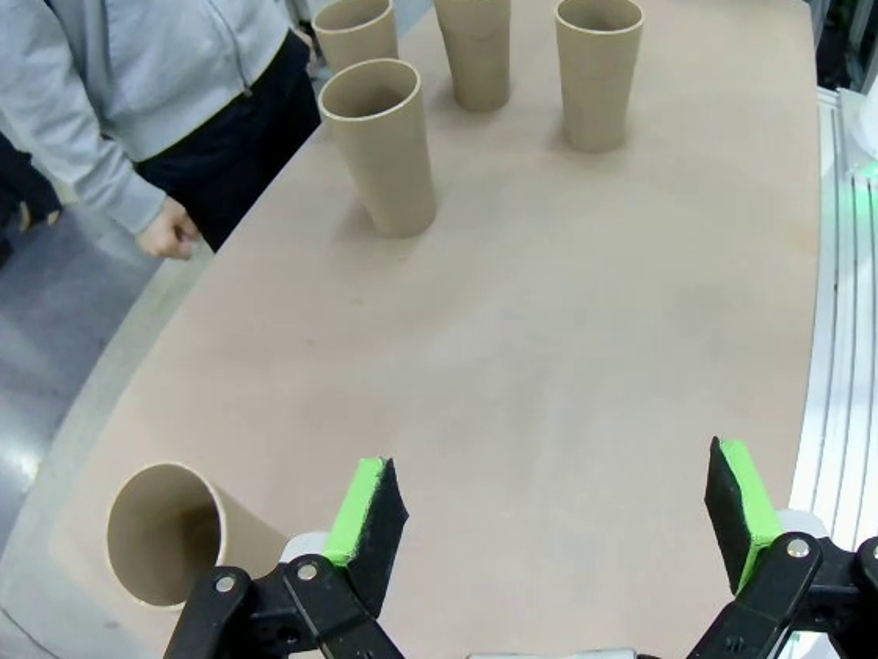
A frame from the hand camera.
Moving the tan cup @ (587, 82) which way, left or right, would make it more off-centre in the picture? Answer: Right
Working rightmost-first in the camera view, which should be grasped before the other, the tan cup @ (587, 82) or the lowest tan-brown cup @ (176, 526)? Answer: The tan cup
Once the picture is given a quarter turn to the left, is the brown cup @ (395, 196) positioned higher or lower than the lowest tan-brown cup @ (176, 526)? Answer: Higher
